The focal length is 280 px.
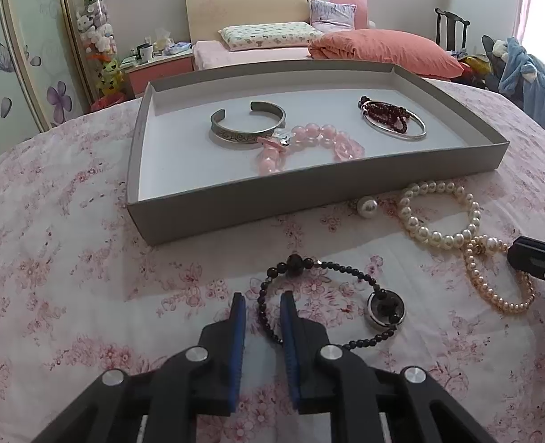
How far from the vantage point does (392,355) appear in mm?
109

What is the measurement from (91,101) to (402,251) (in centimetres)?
238.1

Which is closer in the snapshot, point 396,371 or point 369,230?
point 396,371

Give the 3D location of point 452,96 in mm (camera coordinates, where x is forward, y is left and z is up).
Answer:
(351, -301, 212)

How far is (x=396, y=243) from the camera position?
153 millimetres

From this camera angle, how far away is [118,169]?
8.03 inches

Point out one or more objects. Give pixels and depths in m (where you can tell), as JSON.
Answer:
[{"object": "silver bangle", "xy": [394, 122]}, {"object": "pink bead bracelet", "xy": [306, 141]}, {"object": "silver cuff", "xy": [247, 126]}, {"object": "orange pillow", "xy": [384, 50], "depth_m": 0.986}, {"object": "black bead bracelet", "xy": [336, 269]}]

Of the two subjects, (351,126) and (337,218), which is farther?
(351,126)

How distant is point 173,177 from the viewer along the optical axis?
190mm

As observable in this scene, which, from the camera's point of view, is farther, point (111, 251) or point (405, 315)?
point (111, 251)

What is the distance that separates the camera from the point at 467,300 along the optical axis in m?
0.125

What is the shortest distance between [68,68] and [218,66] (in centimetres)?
114.0

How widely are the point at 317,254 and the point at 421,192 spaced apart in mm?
99

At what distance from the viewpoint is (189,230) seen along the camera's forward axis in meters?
0.150

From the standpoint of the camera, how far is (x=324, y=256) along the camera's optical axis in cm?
14.7

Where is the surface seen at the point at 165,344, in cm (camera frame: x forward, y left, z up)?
(11.3, 5.0, -5.8)

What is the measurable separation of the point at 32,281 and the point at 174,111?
21.7 centimetres

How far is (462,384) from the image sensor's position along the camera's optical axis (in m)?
0.094
